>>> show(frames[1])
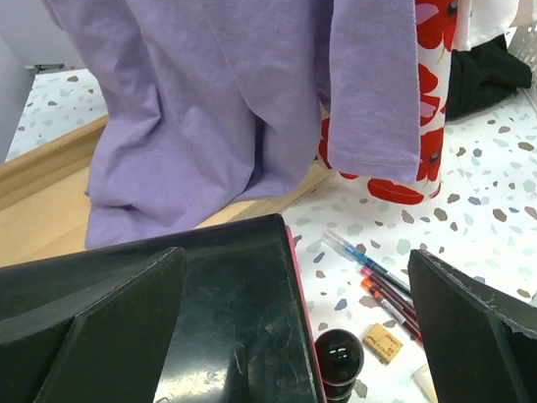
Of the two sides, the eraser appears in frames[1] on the right.
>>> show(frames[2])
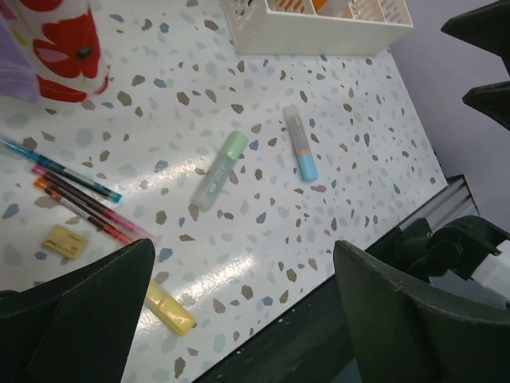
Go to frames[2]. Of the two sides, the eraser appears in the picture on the left.
